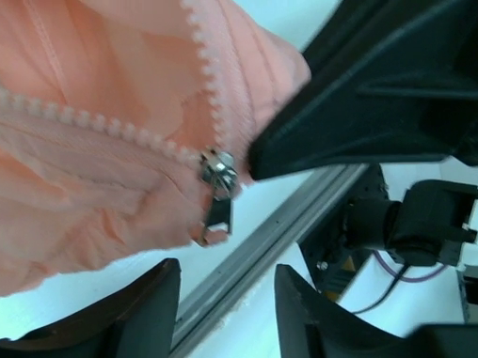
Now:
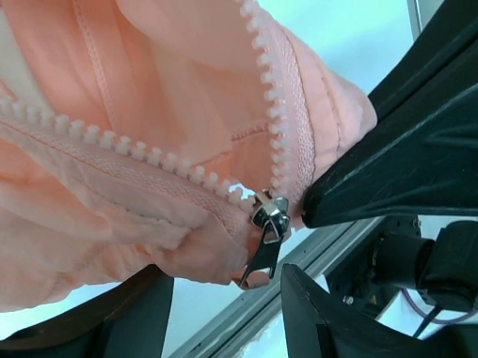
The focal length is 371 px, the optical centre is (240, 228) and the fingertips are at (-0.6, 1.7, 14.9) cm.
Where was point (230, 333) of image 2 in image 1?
[209, 306]
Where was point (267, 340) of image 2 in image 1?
[246, 310]
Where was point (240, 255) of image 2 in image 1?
[195, 213]
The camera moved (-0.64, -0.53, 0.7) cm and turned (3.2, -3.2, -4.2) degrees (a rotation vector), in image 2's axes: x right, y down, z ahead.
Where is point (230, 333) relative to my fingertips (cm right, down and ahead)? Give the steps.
Match in image 1: (209, 306)
Lens distortion: small
Corrected for the turn = (209, 306) rotated by (-3.2, 3.2, 4.2) degrees = (223, 326)
Parallax in x = 223 - 230 = -7 px, too small to triangulate
Estimated depth: about 33.3 cm
Right of the camera = (x - centre x) * depth / focal length = (230 - 240) * 33.3 / 371 = -0.9 cm
Down from the camera = (y - centre y) * depth / focal length = (333 - 228) * 33.3 / 371 = 9.4 cm
Offset = (right, down, depth) - fingertips = (-0.9, 9.4, 33.3) - (-0.6, 1.7, 14.9) = (-0.3, 7.7, 18.4) cm
Is that point where the fingertips would close? no
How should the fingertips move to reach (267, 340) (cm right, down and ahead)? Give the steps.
Match in image 1: (246, 310)
Lens distortion: small
Corrected for the turn = (246, 310) rotated by (-3.2, 3.2, 4.2) degrees = (260, 333)
Parallax in x = 260 - 267 = -7 px, too small to triangulate
Estimated depth: about 35.6 cm
Right of the camera: about 2.7 cm
Down from the camera: about 10.9 cm
Offset = (right, down, depth) - fingertips = (2.7, 10.9, 35.6) - (-0.6, 1.7, 14.9) = (3.3, 9.2, 20.7) cm
Is that point where the fingertips would close? no
